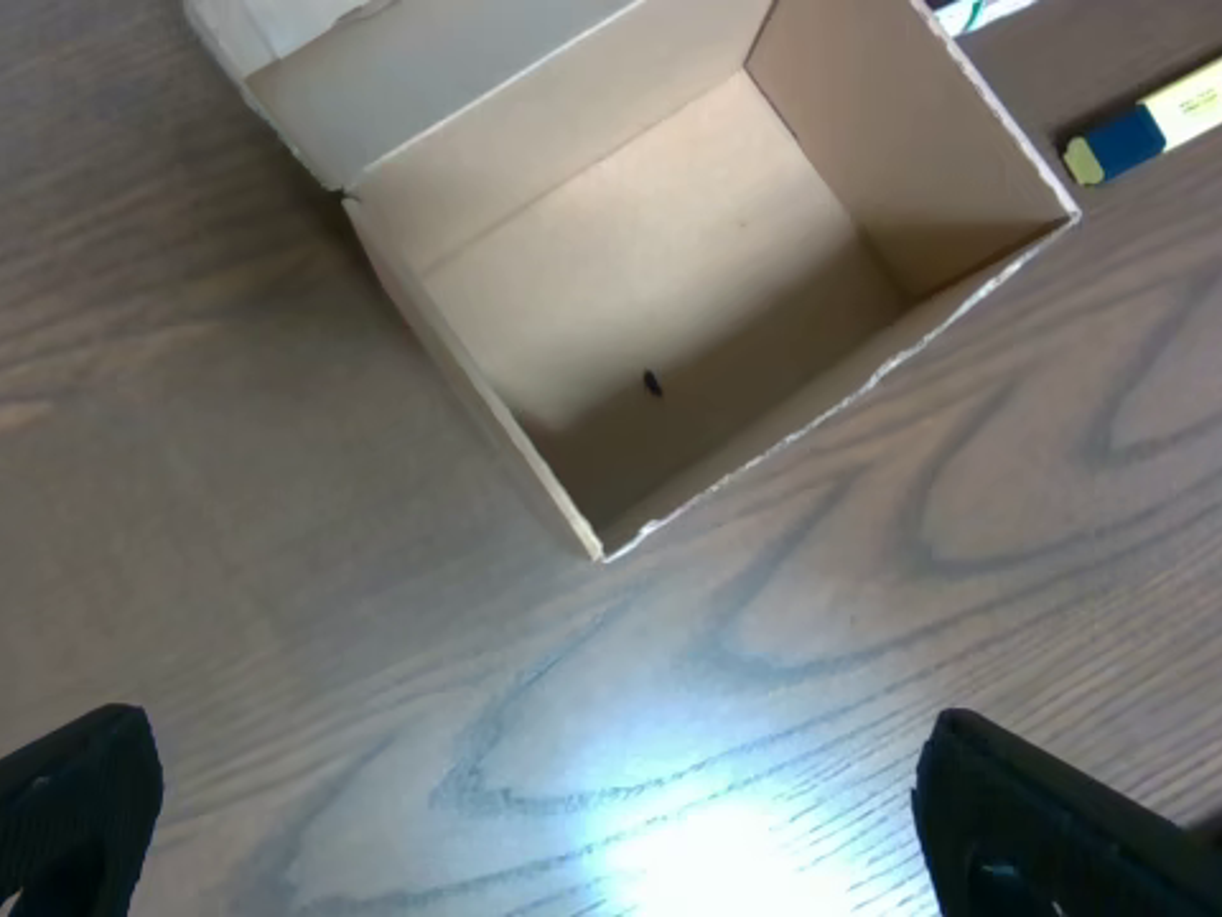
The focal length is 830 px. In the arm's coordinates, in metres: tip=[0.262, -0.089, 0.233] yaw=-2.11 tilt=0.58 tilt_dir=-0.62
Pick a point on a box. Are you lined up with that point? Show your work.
Box: pixel (691, 194)
Spot straight below the gripper: (494, 617)
Gap right in the picture ≈ 0.081 m
Gap up in the picture ≈ 0.182 m
Picture right, in the arm's axes = (cos(yaw), sin(yaw)) = (cos(-2.11), sin(-2.11)) = (-0.513, -0.858)
Picture up, in the arm's axes = (-sin(yaw), cos(yaw)) = (0.858, -0.513)
Move = gap right × picture right + gap up × picture up = 0.081 × (-0.513, -0.858) + 0.182 × (0.858, -0.513) = (0.115, -0.163) m
Target = tip + move = (0.262, -0.089) + (0.115, -0.163) = (0.377, -0.252) m
Length of the move = √(0.115² + (-0.163)²) = 0.199 m
Lined up (within 0.02 m)? 0.199 ≥ 0.02, so no
